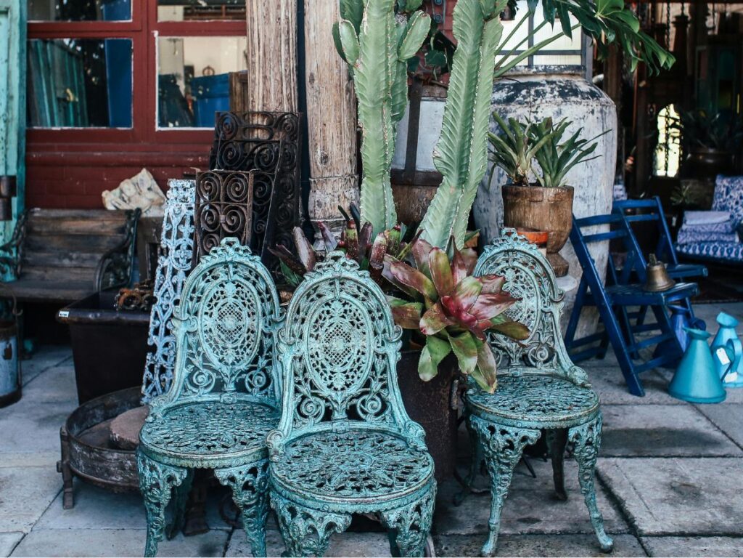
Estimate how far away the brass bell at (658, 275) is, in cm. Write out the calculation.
Endpoints: (654, 254), (654, 292)
Physical size ≈ 24.6 cm
Apparent size = 292 - 254 = 38 px
Focal length ≈ 860 px
Depth = focal length × physical size / apparent size = 860 × 24.6 / 38 = 556.7 cm
